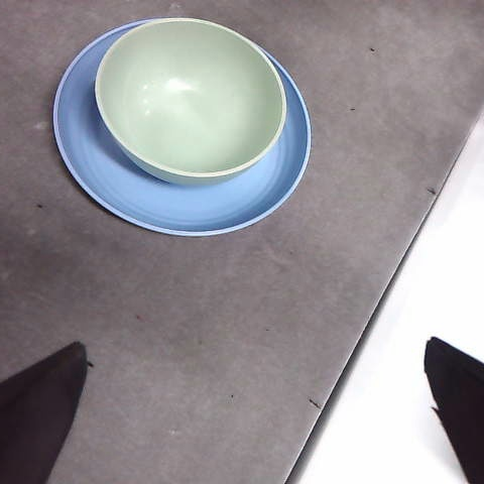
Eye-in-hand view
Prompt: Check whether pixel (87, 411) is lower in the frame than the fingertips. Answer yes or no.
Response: Yes.

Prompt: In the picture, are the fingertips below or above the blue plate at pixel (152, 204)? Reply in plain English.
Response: The fingertips appear below the blue plate at pixel (152, 204) in the picture.

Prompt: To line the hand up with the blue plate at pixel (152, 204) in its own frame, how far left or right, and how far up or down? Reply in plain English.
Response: To line the gripper up with the blue plate at pixel (152, 204) in its own frame, it should move 8.2 centimetres to the left and 2.5 centimetres down.

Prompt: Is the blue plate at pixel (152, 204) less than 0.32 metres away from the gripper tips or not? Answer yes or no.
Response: Yes.

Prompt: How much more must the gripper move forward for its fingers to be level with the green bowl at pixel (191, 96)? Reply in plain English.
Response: Depth-wise, along the approach, the green bowl at pixel (191, 96) lies in front of the fingers by 30.4 centimetres.

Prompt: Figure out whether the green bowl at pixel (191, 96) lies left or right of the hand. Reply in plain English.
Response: With the gripper as reference, the green bowl at pixel (191, 96) sits to the left.

